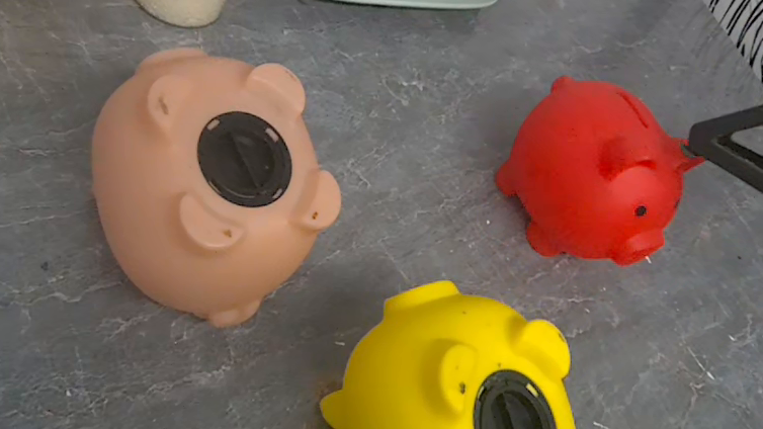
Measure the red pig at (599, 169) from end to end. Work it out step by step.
Real size: about 11.3 cm
Endpoints: (557, 254), (636, 97)
Size in pixels = sqrt((636 - 557)^2 + (254 - 97)^2) = 176 px
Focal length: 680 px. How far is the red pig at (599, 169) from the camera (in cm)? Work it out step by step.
Distance = focal length * real size / size in pixels = 680 * 11.3 / 176 = 43.7 cm
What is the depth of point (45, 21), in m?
0.416
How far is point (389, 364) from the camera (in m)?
0.289
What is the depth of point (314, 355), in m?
0.366
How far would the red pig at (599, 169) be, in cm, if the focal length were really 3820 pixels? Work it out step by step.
Distance = focal length * real size / size in pixels = 3820 * 11.3 / 176 = 245.3 cm
